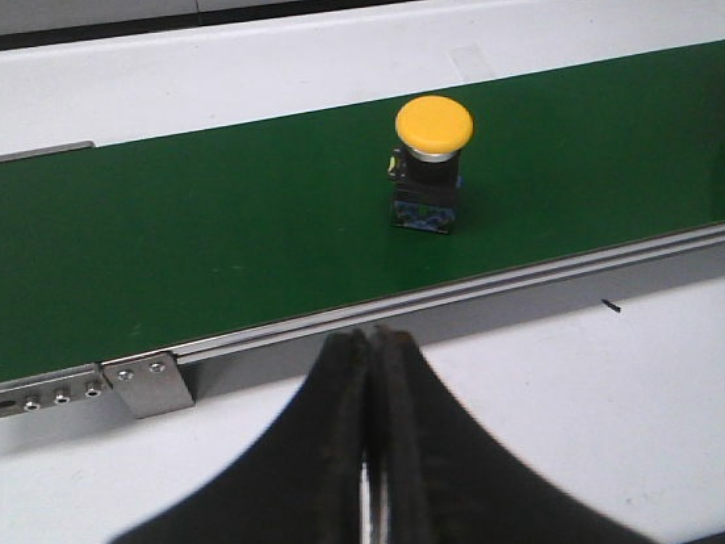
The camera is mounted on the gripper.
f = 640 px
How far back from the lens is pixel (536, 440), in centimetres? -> 37.9 cm or so.
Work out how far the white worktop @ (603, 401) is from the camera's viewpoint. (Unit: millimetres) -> Around 391 mm.
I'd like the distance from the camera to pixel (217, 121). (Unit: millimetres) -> Estimated at 513 mm.
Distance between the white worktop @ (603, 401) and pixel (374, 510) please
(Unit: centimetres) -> Just about 31.7 cm.
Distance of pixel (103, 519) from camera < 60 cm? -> Yes
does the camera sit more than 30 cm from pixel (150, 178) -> Yes
